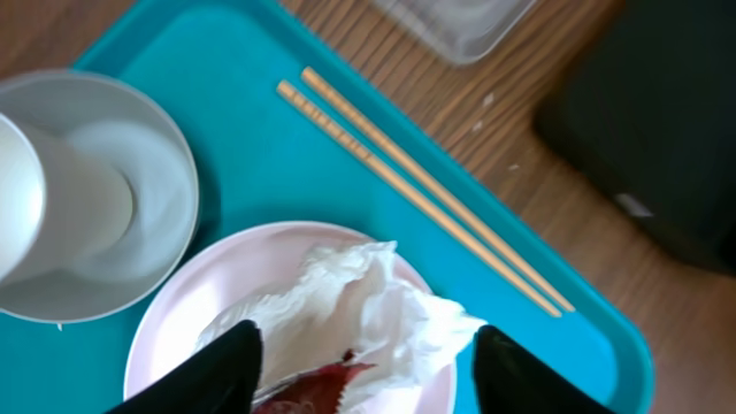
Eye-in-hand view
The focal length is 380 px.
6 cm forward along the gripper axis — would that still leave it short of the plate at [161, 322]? Yep
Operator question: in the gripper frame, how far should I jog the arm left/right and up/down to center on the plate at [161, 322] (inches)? left 4.7; down 3.3
